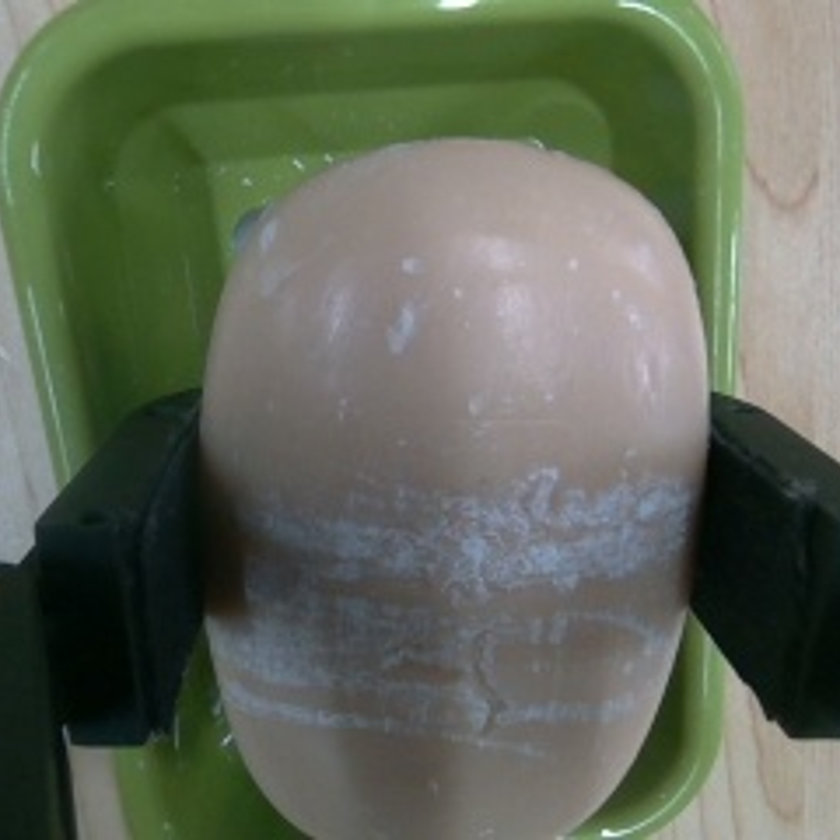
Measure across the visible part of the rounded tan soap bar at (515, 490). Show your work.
True size ≈ 4.9 cm
Endpoints: (204, 490), (698, 490)
Apparent size = 698 - 204 = 494 px
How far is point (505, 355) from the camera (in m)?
0.07
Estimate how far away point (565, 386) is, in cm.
6.6
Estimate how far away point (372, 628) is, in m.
0.07
